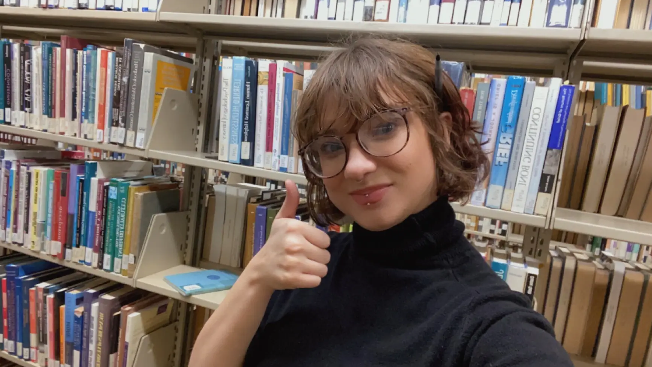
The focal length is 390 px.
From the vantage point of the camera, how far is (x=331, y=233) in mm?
929

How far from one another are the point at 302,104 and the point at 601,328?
104 centimetres

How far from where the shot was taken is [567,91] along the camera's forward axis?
3.06ft

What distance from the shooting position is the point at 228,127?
1.25 metres

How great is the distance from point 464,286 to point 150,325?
4.03 ft

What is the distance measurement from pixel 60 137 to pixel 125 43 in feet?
1.43

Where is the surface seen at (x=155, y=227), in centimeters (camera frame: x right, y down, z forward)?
(-58, 15, 134)

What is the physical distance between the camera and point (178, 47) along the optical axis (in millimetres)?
1727

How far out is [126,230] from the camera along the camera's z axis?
1.36 m

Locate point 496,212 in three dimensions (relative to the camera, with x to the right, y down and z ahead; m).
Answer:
(0.43, 0.07, 0.98)

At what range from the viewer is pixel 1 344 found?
5.17 ft

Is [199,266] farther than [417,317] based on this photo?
Yes

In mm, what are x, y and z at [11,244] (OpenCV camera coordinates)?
(-1245, 244, 1544)

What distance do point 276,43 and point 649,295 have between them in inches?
53.6

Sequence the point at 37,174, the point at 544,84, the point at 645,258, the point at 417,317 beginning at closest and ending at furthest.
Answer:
the point at 417,317, the point at 544,84, the point at 37,174, the point at 645,258

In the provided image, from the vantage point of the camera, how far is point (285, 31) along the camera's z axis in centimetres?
127

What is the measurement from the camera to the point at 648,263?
122 cm

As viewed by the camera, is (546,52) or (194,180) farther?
(194,180)

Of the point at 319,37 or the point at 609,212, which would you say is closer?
the point at 609,212

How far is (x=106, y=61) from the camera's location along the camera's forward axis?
54.3 inches

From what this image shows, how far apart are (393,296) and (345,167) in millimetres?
234

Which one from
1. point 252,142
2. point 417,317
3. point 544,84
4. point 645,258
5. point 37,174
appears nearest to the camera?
point 417,317

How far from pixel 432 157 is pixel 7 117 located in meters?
1.72
